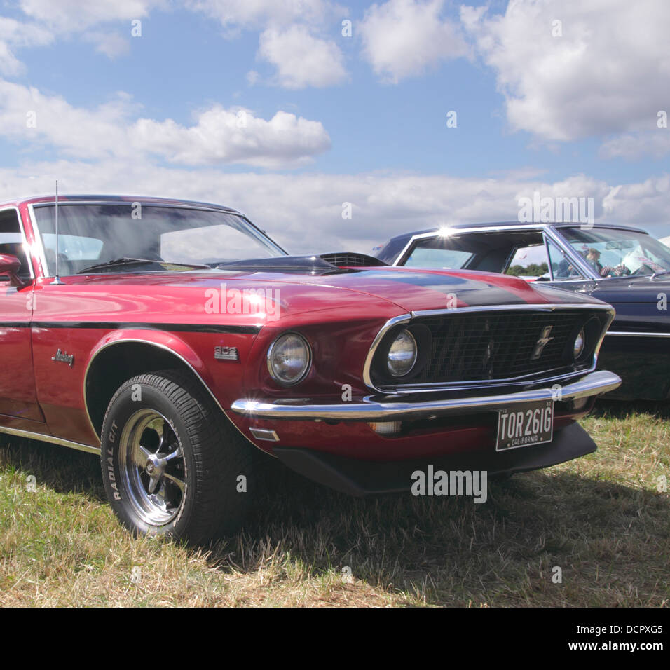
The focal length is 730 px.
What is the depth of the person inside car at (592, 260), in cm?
540.6
